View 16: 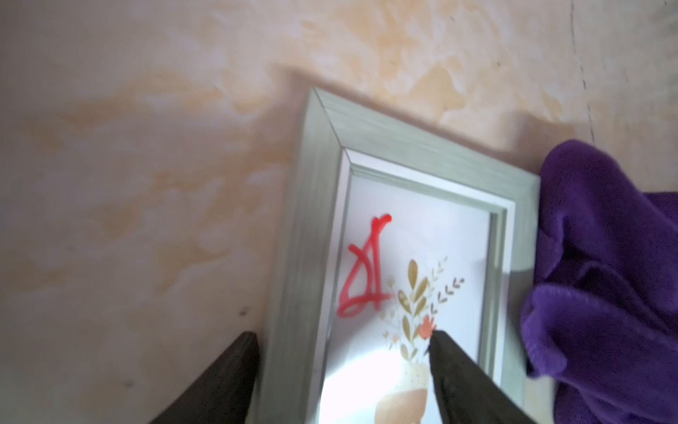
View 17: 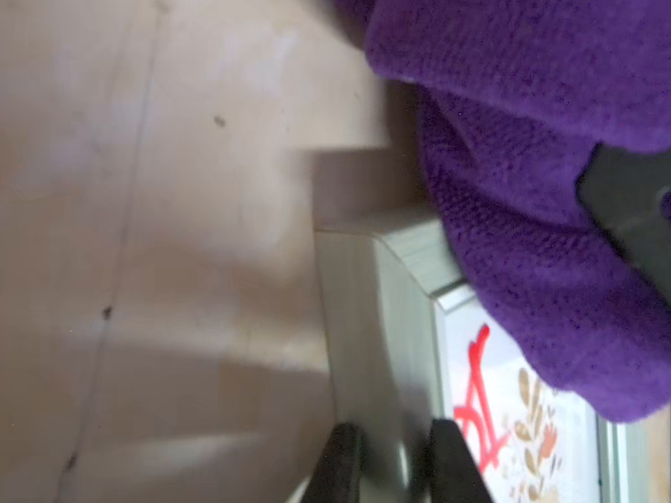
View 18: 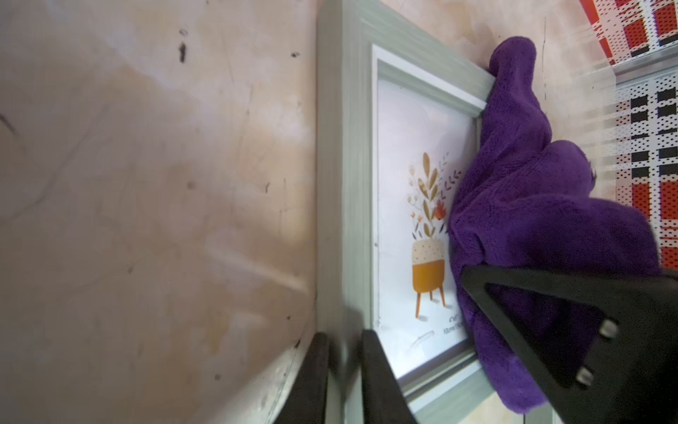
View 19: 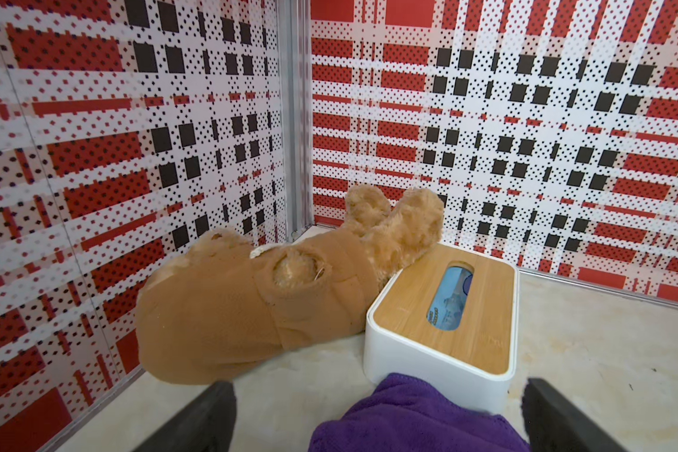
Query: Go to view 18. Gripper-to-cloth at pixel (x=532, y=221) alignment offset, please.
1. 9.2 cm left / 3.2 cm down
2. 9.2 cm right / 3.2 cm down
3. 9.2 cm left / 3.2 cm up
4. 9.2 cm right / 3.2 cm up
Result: 4. 9.2 cm right / 3.2 cm up
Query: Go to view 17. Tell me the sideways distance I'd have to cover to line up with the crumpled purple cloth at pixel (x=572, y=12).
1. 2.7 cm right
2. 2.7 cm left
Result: 1. 2.7 cm right
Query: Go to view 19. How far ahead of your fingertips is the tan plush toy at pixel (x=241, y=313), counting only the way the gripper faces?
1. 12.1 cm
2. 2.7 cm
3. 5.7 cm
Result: 1. 12.1 cm
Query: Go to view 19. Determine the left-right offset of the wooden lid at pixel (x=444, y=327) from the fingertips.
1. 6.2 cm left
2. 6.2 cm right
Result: 2. 6.2 cm right
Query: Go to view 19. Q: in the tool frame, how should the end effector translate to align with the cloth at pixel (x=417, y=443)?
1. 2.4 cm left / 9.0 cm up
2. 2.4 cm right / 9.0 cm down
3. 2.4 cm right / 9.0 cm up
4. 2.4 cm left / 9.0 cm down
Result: 2. 2.4 cm right / 9.0 cm down
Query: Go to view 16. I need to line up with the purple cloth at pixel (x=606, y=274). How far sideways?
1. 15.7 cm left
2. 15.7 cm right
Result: 2. 15.7 cm right
